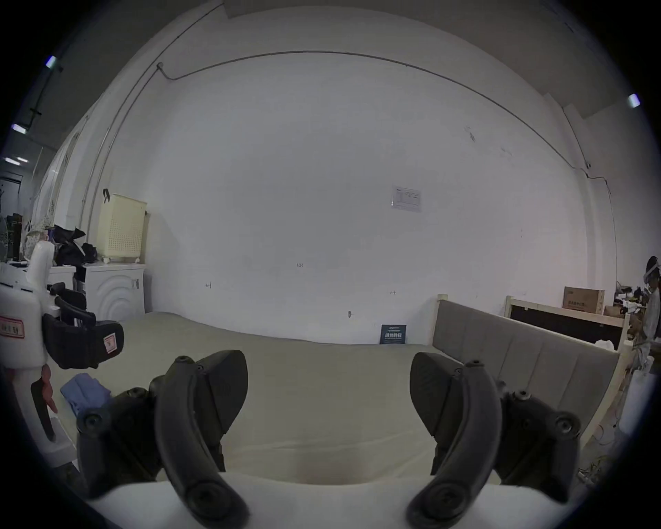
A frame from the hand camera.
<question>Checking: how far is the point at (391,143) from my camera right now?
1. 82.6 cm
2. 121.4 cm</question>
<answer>2. 121.4 cm</answer>
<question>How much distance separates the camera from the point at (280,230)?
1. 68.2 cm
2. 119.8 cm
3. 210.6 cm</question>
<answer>2. 119.8 cm</answer>
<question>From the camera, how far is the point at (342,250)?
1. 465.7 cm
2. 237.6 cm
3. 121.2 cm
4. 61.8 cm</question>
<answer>3. 121.2 cm</answer>
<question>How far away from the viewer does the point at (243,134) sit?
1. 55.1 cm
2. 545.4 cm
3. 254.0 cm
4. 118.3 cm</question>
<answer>4. 118.3 cm</answer>
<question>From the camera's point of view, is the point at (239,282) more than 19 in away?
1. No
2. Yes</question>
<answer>2. Yes</answer>
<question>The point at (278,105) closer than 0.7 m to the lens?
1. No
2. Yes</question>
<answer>1. No</answer>
